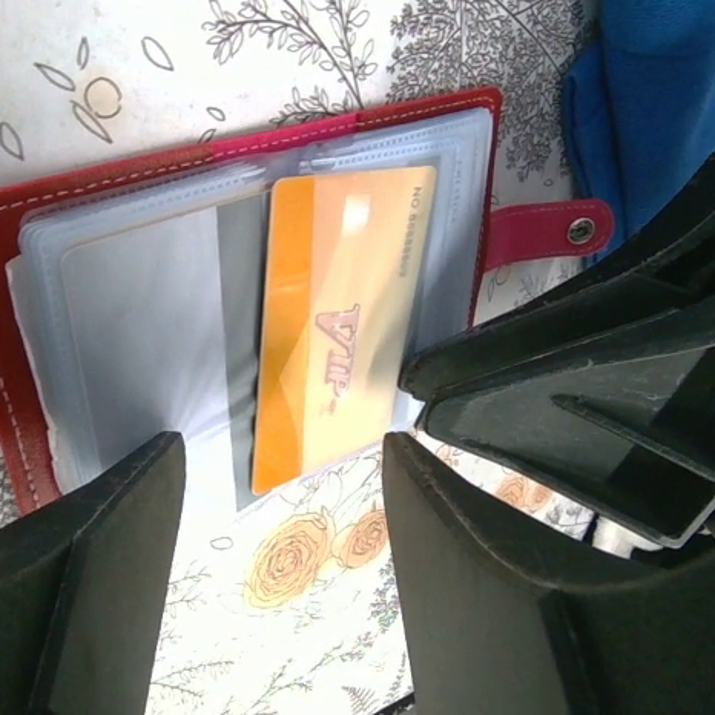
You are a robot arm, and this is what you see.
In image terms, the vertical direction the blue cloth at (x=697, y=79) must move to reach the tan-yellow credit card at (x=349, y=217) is down.
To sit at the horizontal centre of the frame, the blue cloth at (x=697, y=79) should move left.
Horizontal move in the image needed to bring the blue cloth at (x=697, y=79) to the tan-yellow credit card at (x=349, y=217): left.
